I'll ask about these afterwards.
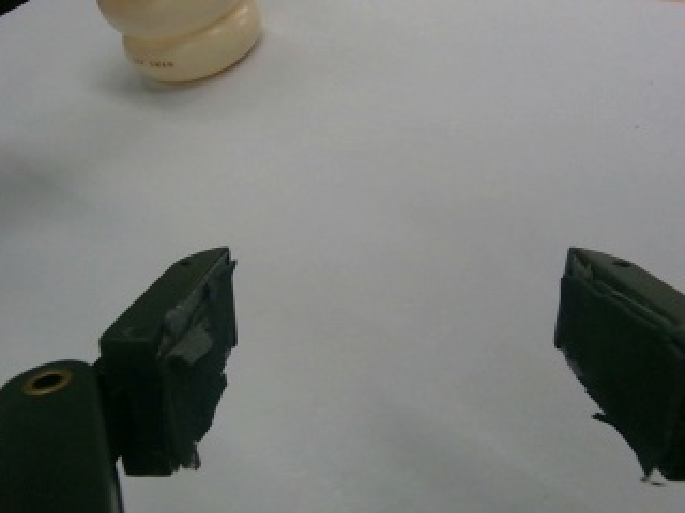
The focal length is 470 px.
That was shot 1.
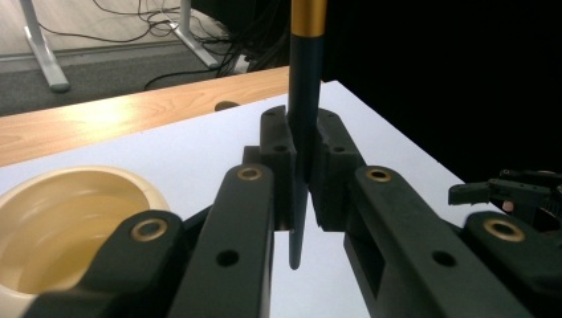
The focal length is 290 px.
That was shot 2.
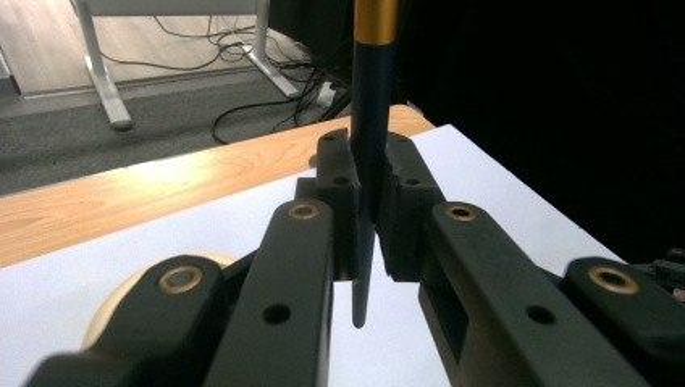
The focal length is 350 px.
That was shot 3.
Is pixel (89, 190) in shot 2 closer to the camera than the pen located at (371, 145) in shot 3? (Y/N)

N.

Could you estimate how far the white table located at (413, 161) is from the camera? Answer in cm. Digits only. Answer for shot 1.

24.4

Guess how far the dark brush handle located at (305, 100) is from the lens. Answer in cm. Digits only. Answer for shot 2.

9.8

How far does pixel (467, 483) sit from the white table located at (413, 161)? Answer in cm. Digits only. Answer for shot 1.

15.6

